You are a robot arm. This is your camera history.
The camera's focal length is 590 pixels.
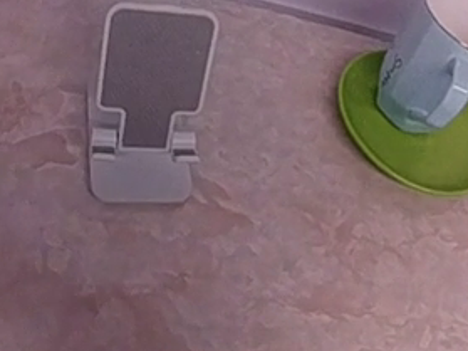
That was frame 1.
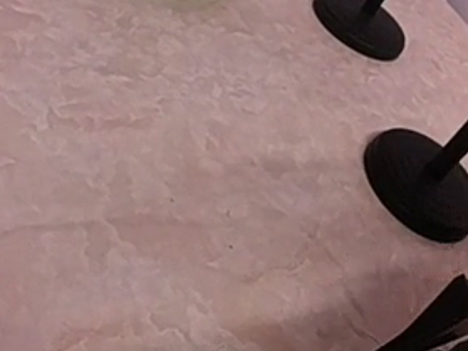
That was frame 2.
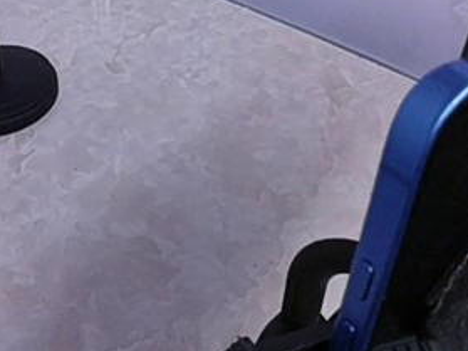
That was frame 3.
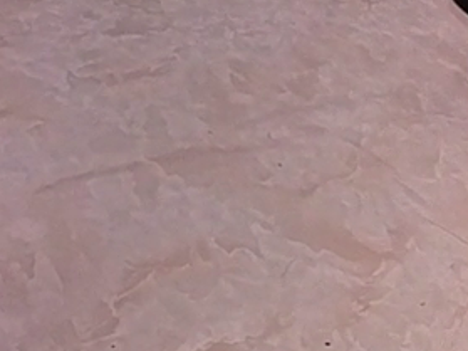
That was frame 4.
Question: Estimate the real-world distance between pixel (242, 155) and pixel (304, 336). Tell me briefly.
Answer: approx 12.0 cm

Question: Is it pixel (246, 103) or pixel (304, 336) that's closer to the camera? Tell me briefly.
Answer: Pixel (304, 336) is the nearer one.

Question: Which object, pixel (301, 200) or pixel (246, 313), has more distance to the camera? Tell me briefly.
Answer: My answer is pixel (301, 200).

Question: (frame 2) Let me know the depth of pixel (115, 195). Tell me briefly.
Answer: Somewhere near 34.4 cm.

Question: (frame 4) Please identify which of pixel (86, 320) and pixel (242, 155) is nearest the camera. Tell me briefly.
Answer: Pixel (86, 320), I think.

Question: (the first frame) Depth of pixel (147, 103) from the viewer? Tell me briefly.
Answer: Pixel (147, 103) sits about 34.9 cm away.

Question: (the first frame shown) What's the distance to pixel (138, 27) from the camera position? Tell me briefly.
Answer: Approximately 32.0 cm.

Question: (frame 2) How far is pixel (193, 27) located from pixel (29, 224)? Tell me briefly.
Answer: It comes to 25.3 cm.

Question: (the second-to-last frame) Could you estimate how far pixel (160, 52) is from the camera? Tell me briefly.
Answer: Roughly 55.4 cm.

